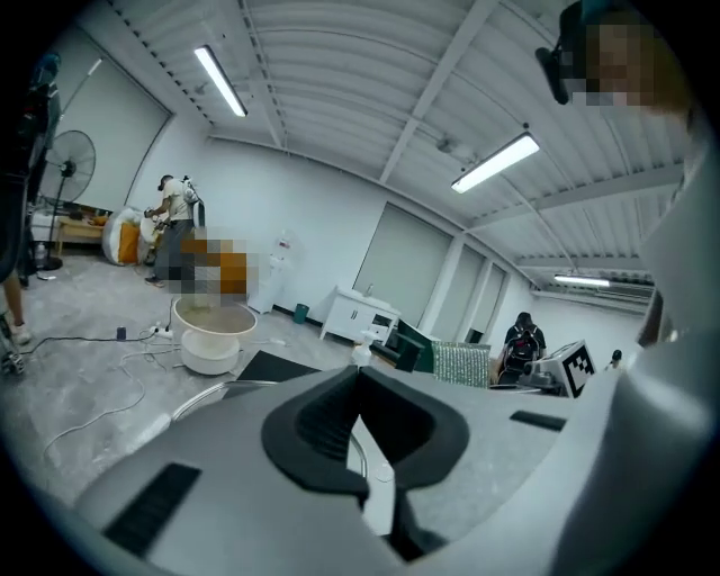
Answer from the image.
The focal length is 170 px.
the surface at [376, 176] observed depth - 2.67 meters
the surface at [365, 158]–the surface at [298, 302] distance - 2.71 meters
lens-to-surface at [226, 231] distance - 2.58 meters
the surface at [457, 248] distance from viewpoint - 3.14 meters
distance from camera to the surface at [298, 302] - 2.83 meters
